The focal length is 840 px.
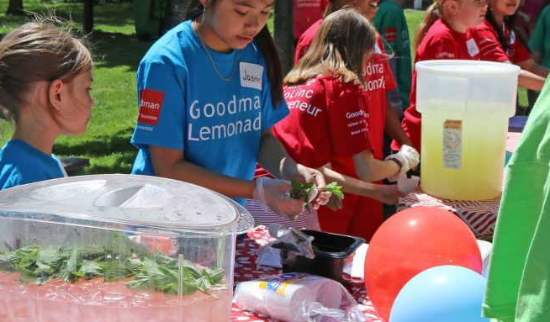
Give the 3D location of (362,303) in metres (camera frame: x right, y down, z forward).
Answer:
(0.25, 0.40, 2.44)

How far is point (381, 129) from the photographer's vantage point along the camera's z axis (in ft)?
13.0

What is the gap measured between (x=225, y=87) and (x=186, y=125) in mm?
198

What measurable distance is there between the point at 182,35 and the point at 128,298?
156 centimetres

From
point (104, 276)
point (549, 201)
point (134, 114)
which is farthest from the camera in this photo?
point (134, 114)

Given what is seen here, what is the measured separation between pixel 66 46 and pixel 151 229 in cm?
124

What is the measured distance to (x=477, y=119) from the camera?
10.0ft

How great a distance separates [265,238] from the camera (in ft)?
9.59

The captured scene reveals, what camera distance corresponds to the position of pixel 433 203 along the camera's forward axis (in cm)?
315

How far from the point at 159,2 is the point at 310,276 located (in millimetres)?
15794

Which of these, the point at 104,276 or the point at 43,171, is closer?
the point at 104,276

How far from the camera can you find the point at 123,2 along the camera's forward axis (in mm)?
27189

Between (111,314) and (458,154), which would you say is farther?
(458,154)

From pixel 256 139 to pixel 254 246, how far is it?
0.37 meters

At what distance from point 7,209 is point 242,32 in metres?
1.52

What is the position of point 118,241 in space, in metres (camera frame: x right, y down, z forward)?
(-0.22, 0.12, 1.20)

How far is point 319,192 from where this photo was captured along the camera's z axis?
2.60m

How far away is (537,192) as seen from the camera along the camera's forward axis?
107 cm

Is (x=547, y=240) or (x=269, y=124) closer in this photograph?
(x=547, y=240)

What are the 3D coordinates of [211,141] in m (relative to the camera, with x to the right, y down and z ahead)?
(-0.20, -0.06, 2.69)

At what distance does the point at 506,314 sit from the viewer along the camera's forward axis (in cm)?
114

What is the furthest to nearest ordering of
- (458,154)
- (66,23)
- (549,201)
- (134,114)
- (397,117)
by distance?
(134,114), (397,117), (458,154), (66,23), (549,201)

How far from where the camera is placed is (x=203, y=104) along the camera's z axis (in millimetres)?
2640
